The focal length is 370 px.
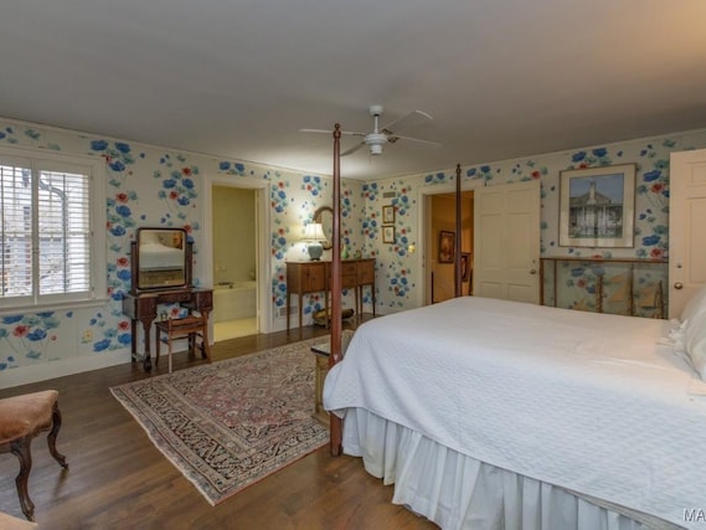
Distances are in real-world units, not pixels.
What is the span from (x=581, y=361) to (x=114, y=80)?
313 cm

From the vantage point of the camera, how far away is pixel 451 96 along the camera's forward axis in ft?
8.75

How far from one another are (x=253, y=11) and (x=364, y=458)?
2.37 meters

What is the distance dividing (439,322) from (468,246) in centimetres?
562

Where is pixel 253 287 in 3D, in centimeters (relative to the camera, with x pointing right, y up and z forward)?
(-174, -39, 662)

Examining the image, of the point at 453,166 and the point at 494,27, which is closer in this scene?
the point at 494,27

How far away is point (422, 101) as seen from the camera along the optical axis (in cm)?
276

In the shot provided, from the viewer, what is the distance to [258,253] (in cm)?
531

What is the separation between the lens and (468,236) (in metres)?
7.49

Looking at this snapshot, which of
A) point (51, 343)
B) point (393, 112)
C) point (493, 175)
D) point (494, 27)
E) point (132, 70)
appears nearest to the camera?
point (494, 27)

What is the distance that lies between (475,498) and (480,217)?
3.88m

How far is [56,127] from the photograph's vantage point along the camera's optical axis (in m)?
3.56

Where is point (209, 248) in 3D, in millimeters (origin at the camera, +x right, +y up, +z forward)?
(-1764, 199, 4631)

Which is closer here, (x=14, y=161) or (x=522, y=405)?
(x=522, y=405)

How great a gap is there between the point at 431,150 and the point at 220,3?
2.96 m

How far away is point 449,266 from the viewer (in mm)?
6968

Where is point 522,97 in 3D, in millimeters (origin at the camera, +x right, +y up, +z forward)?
(1261, 1239, 2693)

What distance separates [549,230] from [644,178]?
1.07m

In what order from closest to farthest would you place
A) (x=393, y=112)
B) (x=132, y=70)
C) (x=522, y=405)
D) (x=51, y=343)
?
1. (x=522, y=405)
2. (x=132, y=70)
3. (x=393, y=112)
4. (x=51, y=343)

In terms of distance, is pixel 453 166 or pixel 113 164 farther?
pixel 453 166

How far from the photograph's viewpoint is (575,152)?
4246 millimetres

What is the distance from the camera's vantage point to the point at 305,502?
1.85 m

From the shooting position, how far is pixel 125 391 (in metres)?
3.25
